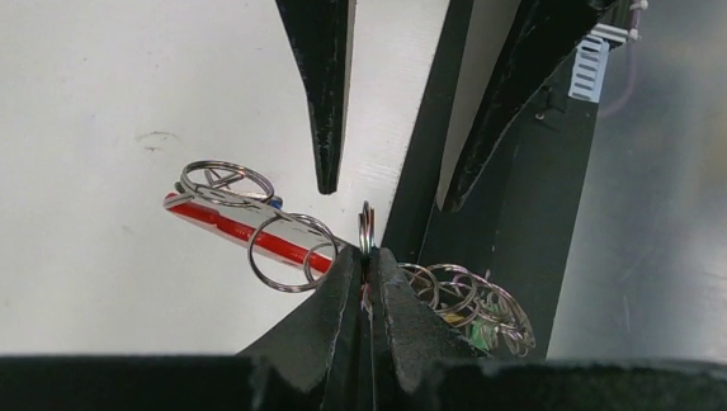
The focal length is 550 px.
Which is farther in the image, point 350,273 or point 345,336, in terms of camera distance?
point 350,273

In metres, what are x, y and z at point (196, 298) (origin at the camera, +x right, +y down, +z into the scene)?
(-0.147, 0.082, 0.488)

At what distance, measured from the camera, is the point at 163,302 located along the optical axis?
1.600 feet

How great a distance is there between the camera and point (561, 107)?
51.8 cm

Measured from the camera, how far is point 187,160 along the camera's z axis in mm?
516

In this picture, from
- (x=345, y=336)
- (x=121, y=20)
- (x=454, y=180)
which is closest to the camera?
(x=345, y=336)

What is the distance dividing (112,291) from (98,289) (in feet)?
0.042

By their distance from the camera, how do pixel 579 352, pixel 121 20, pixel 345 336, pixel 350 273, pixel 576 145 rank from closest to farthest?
pixel 345 336 < pixel 350 273 < pixel 579 352 < pixel 576 145 < pixel 121 20

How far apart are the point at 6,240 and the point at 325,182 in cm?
47.1

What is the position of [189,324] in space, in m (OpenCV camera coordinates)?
(-0.151, 0.103, 0.484)

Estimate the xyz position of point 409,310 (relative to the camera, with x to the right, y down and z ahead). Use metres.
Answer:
(0.008, 0.019, 0.098)

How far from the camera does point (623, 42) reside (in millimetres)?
531

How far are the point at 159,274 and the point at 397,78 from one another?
0.936 feet

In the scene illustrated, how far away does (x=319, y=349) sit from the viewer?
0.264ft

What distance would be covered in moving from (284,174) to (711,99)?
41.6cm

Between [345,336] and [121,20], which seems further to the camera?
[121,20]

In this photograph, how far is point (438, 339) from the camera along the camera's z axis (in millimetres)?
86

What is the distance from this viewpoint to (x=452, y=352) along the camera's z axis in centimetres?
8.2

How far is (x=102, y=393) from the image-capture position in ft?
0.108

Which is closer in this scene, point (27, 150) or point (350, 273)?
point (350, 273)

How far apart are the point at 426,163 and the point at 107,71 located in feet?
1.060

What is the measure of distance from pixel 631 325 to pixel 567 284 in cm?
6.4

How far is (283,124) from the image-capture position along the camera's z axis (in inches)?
20.52
